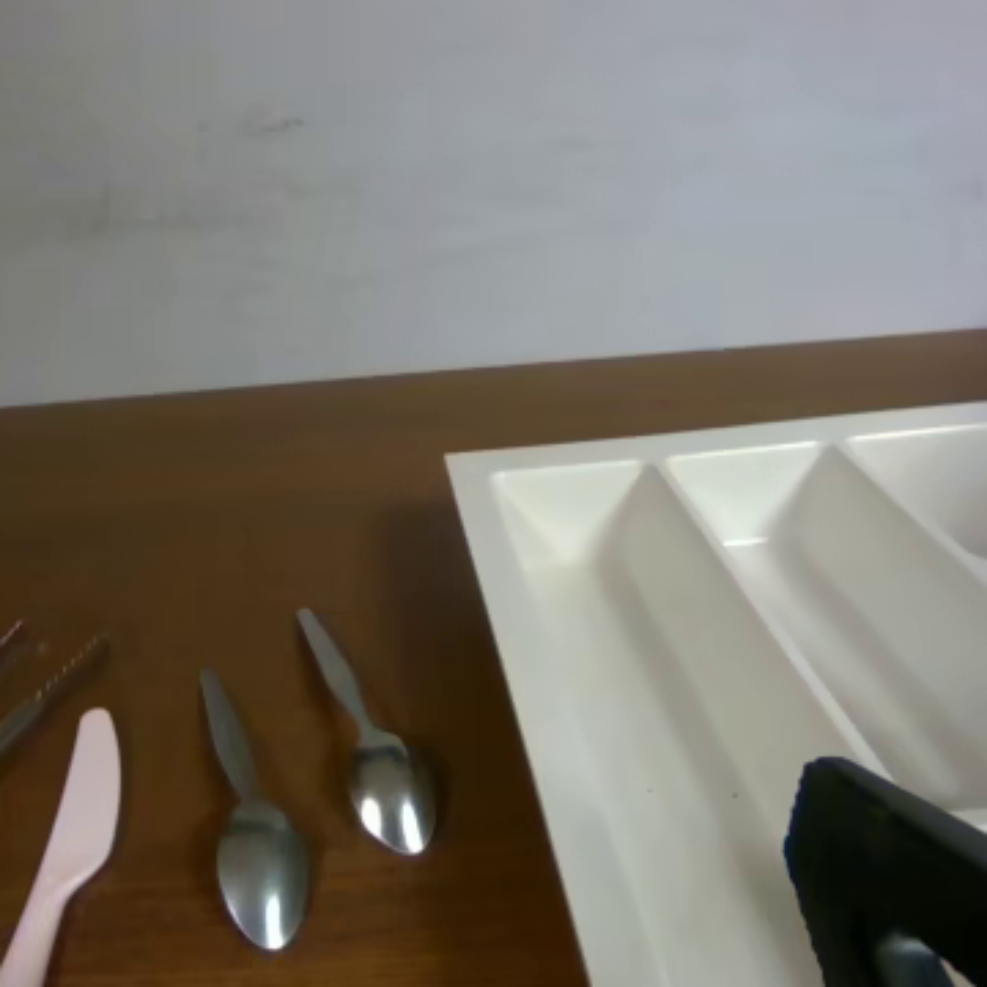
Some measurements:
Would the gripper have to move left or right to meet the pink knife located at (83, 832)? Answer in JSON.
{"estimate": "left"}
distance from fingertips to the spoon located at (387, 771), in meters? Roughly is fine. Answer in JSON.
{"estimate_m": 0.21}
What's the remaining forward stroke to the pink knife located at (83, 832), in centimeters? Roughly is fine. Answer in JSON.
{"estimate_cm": 15}
